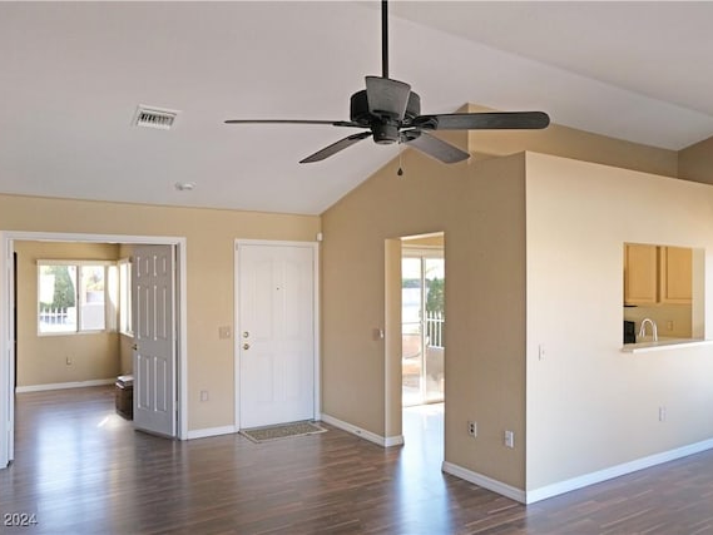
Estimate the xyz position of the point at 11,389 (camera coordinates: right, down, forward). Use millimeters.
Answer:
(-3106, 1096, 5123)

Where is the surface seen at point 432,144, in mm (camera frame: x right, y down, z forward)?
(383, -615, 2804)

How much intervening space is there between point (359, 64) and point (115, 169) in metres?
2.39

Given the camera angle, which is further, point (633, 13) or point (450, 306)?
point (450, 306)

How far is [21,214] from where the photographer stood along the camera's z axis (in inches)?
200

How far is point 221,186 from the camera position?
548 cm

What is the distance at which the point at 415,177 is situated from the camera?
5178 millimetres

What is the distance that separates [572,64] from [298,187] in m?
2.84

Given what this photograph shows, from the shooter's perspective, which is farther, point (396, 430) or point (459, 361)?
point (396, 430)

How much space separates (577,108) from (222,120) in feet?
9.80

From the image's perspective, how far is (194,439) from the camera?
19.0ft

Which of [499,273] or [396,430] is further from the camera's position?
[396,430]

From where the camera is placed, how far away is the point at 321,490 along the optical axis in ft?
14.2

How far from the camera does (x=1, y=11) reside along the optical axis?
9.46 ft

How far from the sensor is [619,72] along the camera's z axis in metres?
4.12

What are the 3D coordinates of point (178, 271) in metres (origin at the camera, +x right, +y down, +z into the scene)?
(-1.84, 0.04, 5.85)

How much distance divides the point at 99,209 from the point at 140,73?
7.52ft

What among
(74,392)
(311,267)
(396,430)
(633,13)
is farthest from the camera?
(74,392)

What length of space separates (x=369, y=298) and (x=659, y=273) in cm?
321

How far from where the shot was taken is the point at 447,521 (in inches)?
147

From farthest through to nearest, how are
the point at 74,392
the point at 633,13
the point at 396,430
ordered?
the point at 74,392 > the point at 396,430 > the point at 633,13

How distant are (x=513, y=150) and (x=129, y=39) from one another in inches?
122

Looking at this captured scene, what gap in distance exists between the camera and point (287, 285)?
649 centimetres
